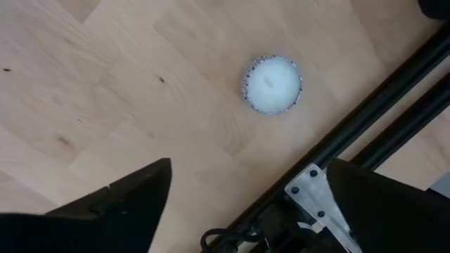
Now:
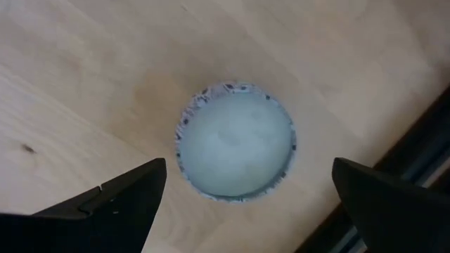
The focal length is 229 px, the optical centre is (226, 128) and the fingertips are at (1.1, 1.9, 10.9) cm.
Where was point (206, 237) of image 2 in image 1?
[247, 144]
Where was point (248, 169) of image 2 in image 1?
[277, 98]
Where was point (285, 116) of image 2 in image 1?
[298, 72]
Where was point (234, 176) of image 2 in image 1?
[270, 101]
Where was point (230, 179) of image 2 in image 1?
[268, 102]
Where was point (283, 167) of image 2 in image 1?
[294, 100]
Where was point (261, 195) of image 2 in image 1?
[282, 113]
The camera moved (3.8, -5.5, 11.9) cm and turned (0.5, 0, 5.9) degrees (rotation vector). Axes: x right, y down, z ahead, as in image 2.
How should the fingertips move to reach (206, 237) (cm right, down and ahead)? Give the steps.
Match in image 1: (247, 144)
Lens distortion: small
Without the rotation = (247, 144) rotated by (-0.5, 0, -5.9) degrees = (249, 144)
Disparity in y = 144 - 237 = -93 px
Pixels from centre = 144 - 128 = 16 px
Depth = (focal length * move down - pixels from centre * move ahead) / disparity = (229 * (-5.5) - 16 * 11.9) / (-93) = (-1259.5 - 190.4) / (-93) = -1449.9 / (-93) = 15.6 cm
Right of the camera = (x - centre x) * depth / focal length = (206 - 226) * 15.6 / 229 = -1.4 cm
Down from the camera = (y - centre y) * depth / focal length = (237 - 128) * 15.6 / 229 = 7.4 cm
From the fingertips = (right, down, depth) - fingertips = (-1.4, 7.4, 15.6) - (1.1, 1.9, 10.9) = (-2.5, 5.5, 4.7) cm
Between the fingers? no
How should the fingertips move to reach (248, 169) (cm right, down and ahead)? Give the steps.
Match in image 1: (277, 98)
Lens distortion: small
Without the rotation = (277, 98) rotated by (-0.5, 0, -5.9) degrees = (274, 95)
Disparity in y = 95 - 169 = -74 px
Pixels from centre = 95 - 128 = -33 px
Depth = (focal length * move down - pixels from centre * move ahead) / disparity = (229 * (-5.5) - (-33) * 11.9) / (-74) = (-1259.5 - (-392.7)) / (-74) = -866.8 / (-74) = 11.7 cm
Right of the camera = (x - centre x) * depth / focal length = (248 - 226) * 11.7 / 229 = 1.1 cm
Down from the camera = (y - centre y) * depth / focal length = (169 - 128) * 11.7 / 229 = 2.1 cm
From the fingertips = (right, down, depth) - fingertips = (1.1, 2.1, 11.7) - (1.1, 1.9, 10.9) = (0.0, 0.2, 0.8) cm
Between the fingers? maybe
